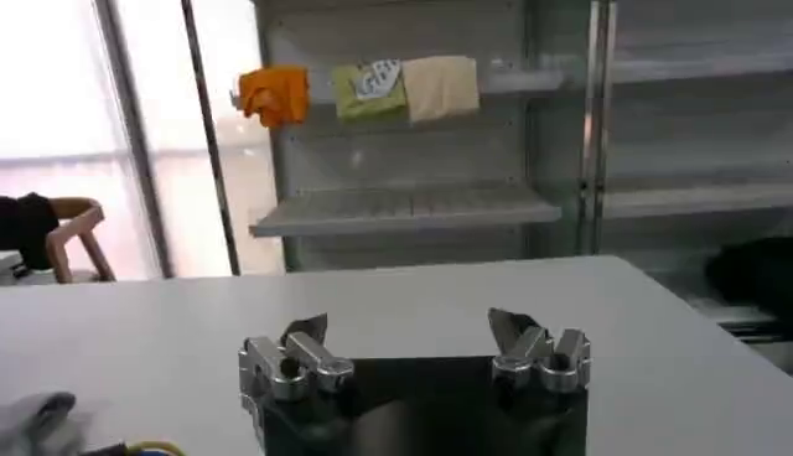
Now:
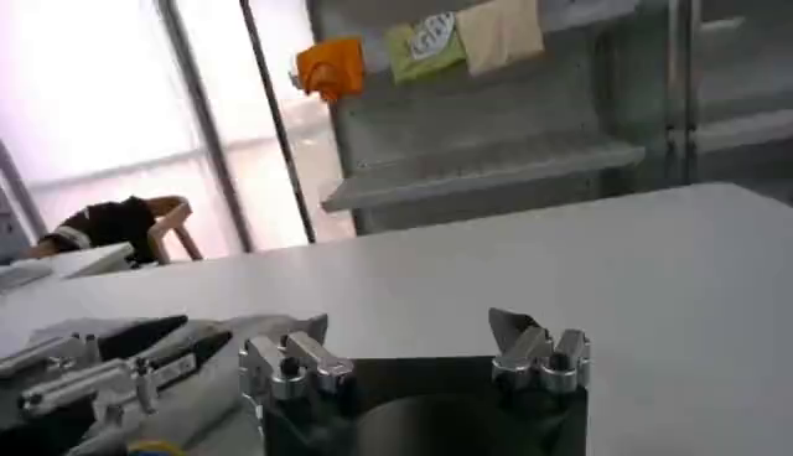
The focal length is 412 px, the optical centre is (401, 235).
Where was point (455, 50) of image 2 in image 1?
[398, 95]
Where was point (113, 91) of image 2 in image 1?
[25, 76]
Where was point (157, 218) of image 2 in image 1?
[62, 221]
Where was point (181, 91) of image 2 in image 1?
[109, 89]
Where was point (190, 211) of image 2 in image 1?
[102, 217]
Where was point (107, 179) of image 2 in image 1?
[8, 170]
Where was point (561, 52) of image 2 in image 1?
[496, 110]
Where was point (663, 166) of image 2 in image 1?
[576, 225]
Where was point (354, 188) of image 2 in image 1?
[287, 216]
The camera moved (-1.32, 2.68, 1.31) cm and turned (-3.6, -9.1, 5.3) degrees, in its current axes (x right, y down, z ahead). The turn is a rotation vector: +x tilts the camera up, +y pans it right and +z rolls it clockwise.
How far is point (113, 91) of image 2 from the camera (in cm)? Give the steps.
Same point in image 1: (25, 76)
Lens distortion: small
Without the rotation = (25, 76) rotated by (3.6, 9.1, -5.3) degrees = (112, 96)
Parallax in y = 96 - 91 = 5 px, too small to triangulate
Estimated depth ≈ 190.4 cm
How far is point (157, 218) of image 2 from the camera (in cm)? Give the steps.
Same point in image 1: (62, 221)
Lens distortion: small
Without the rotation = (62, 221) rotated by (3.6, 9.1, -5.3) degrees = (158, 223)
Parallax in y = 223 - 218 = 5 px, too small to triangulate
Estimated depth ≈ 191.5 cm
